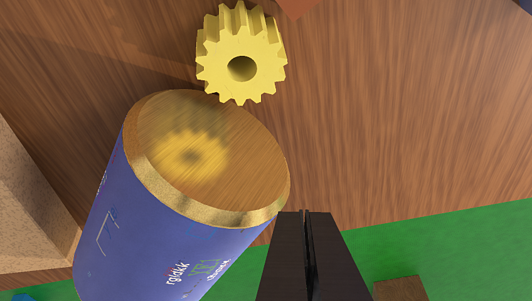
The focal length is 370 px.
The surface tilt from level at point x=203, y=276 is 19°.
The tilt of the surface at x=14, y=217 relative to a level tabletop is 0°.
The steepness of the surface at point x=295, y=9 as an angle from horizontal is 0°.
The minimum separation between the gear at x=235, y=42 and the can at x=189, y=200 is 1 centimetre.
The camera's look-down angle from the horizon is 45°.
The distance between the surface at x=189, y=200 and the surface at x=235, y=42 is 6 centimetres.
